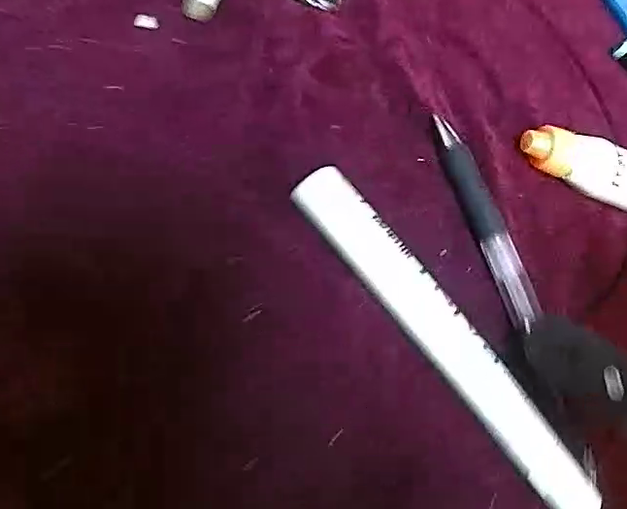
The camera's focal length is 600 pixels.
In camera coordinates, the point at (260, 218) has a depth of 18cm.
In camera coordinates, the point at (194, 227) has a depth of 17cm.
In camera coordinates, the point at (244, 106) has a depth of 19cm.
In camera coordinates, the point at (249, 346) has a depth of 16cm.
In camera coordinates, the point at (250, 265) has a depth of 17cm.
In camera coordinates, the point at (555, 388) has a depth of 18cm.
